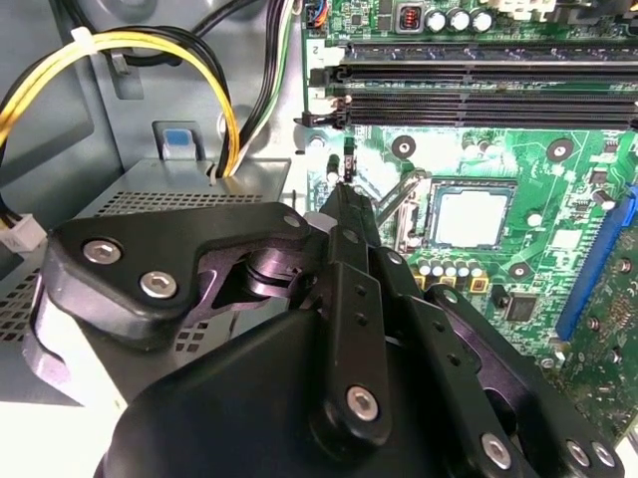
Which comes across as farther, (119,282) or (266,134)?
(266,134)

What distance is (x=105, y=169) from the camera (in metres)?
0.215

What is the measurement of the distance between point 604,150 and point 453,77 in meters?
0.085

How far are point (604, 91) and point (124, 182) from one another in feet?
0.749

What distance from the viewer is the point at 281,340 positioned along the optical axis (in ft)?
0.259

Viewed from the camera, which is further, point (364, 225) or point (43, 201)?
point (43, 201)

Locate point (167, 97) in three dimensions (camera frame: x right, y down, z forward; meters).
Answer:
(-0.078, -0.072, 0.204)

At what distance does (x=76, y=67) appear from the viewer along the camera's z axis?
18.9cm

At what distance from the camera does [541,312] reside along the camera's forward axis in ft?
0.814

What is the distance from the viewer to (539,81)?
0.172 m

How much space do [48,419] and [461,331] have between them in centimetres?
11.0

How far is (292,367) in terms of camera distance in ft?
0.243

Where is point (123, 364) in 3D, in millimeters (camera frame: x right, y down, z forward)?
(-34, 22, 68)

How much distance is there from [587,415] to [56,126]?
31.4 cm

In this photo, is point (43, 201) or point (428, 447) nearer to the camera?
point (428, 447)

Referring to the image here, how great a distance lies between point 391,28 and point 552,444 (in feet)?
0.519

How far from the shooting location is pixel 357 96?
180 millimetres

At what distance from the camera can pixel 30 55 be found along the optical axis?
162 millimetres

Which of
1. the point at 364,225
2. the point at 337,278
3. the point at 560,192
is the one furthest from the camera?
the point at 560,192

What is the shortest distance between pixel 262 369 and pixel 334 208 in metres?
0.088

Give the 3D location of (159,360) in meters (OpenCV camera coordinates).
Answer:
(-0.029, 0.023, 0.071)

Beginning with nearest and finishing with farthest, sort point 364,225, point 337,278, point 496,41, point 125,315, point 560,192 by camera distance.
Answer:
1. point 125,315
2. point 337,278
3. point 364,225
4. point 496,41
5. point 560,192

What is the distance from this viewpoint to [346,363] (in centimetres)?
7.0
